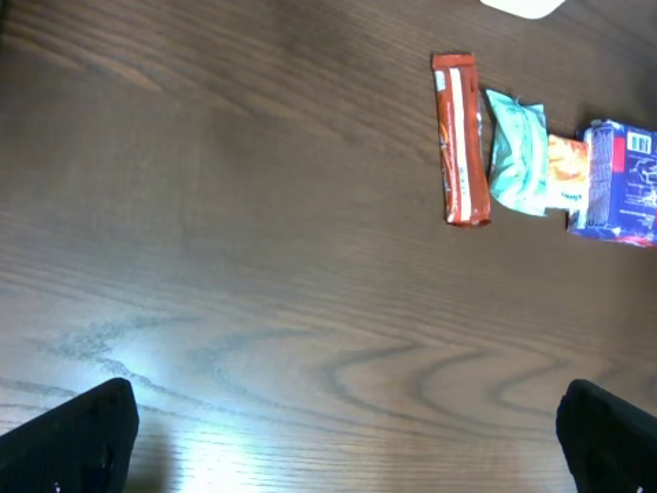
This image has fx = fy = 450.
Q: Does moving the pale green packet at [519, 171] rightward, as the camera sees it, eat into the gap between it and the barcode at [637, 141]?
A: yes
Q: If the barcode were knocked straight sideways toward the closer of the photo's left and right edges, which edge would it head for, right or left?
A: right
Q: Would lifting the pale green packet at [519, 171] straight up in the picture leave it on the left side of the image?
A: no
